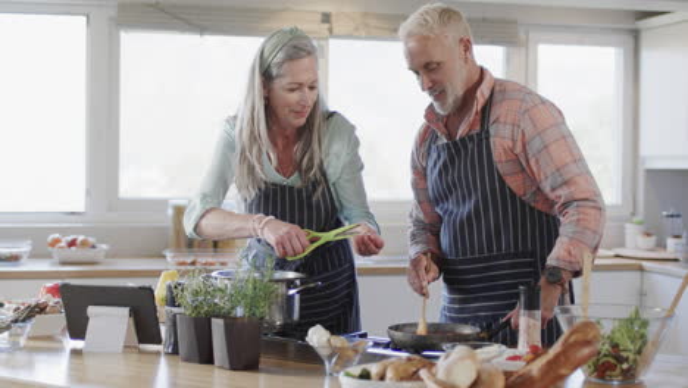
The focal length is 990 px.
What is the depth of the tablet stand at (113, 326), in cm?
238.3
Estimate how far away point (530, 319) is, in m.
2.164
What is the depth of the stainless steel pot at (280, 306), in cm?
230.9
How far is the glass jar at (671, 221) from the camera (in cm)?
517.2
